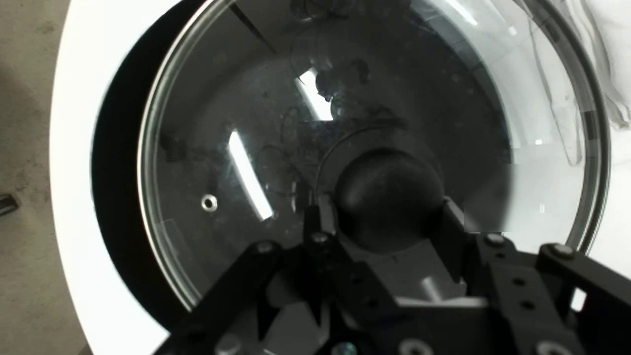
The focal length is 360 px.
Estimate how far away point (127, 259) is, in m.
0.223
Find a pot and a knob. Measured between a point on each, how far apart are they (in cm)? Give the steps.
Pot: at (116, 162), depth ≈ 21.8 cm
Knob: at (389, 180), depth ≈ 15.6 cm
Offset in the image plane ≈ 15.2 cm
Depth offset = 21.8 - 15.6 = 6.2 cm
Straight-line distance = √(offset in the image plane² + depth offset²) = √(15.2² + 6.2²) = 16.4 cm
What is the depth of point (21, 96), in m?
1.058
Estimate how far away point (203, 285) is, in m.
0.218
